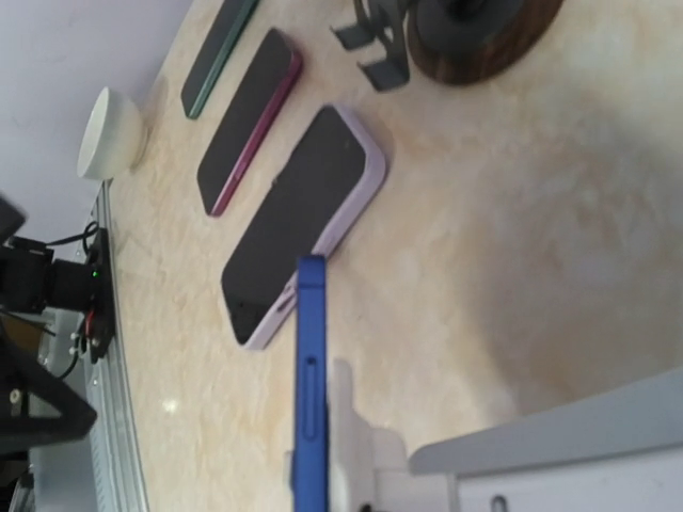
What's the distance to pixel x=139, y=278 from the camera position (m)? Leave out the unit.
0.560
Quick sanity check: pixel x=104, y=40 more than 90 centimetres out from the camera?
no
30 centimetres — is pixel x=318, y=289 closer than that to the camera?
yes
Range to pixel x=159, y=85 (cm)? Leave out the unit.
67.1
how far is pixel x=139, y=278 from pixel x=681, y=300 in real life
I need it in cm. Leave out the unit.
51.8
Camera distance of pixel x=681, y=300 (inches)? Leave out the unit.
5.8
